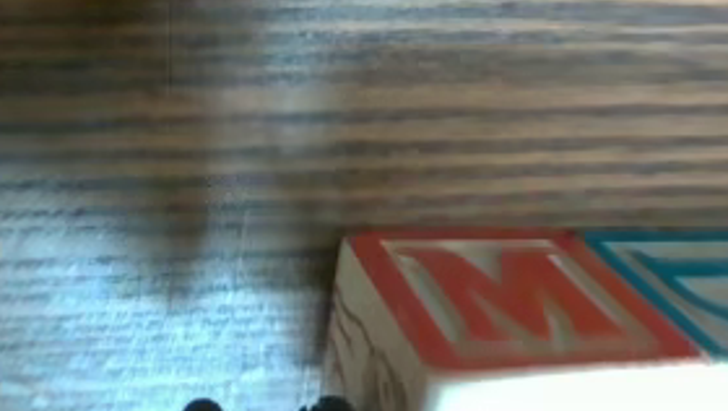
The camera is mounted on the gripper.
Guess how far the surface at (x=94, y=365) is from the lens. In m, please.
Looking through the camera, the surface at (x=94, y=365) is about 0.108 m away.
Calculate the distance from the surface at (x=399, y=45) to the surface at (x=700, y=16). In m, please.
Measured point to point, the surface at (x=399, y=45) and the surface at (x=700, y=16) are 0.035 m apart.
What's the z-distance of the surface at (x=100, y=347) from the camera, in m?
Judging by eye, the surface at (x=100, y=347) is 0.106 m from the camera.
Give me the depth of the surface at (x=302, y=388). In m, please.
The surface at (x=302, y=388) has a depth from the camera of 0.119 m.
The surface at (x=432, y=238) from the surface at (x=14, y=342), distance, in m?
The actual distance between the surface at (x=432, y=238) and the surface at (x=14, y=342) is close to 0.054 m.
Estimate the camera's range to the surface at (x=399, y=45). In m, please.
In this image, the depth of the surface at (x=399, y=45) is roughly 0.091 m.
